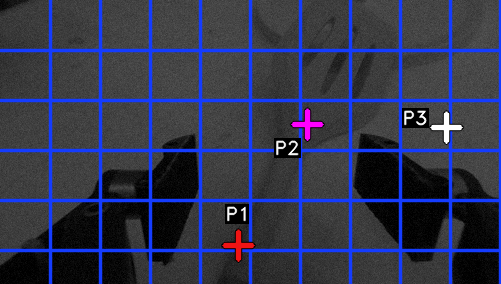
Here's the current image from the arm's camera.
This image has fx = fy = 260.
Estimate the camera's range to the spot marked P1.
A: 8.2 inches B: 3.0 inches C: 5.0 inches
C
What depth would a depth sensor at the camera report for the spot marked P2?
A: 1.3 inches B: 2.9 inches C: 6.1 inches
C
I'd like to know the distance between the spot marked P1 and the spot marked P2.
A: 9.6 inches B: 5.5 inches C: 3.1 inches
C
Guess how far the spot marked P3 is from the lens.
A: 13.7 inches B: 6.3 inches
B
